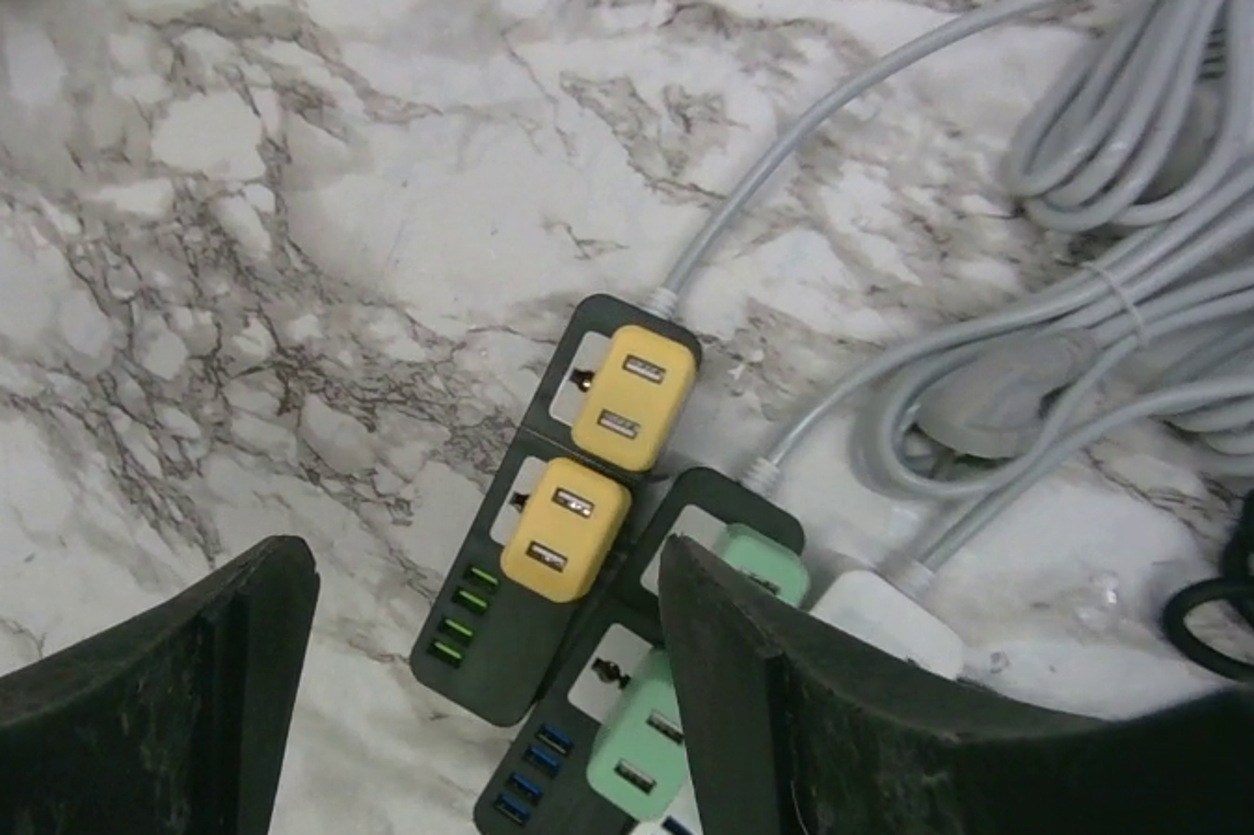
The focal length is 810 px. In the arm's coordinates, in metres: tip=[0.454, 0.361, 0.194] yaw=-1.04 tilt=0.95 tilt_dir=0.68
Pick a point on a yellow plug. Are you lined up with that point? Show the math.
Yellow plug: at (640, 385)
Where the gripper would land if lowered vertically: (561, 533)
Gap right in the picture ≈ 0.024 m
Gap up in the picture ≈ 0.043 m
Picture right, in the arm's axes = (cos(yaw), sin(yaw)) = (cos(-1.04), sin(-1.04)) = (0.506, -0.862)
Picture up, in the arm's axes = (-sin(yaw), cos(yaw)) = (0.862, 0.506)
Move = gap right × picture right + gap up × picture up = 0.024 × (0.506, -0.862) + 0.043 × (0.862, 0.506) = (0.049, 0.001) m
New position = tip + move = (0.454, 0.361) + (0.049, 0.001) = (0.503, 0.362) m
Length of the move = √(0.049² + 0.001²) = 0.049 m
Lined up (within 0.02 m)? 0.049 ≥ 0.02, so no
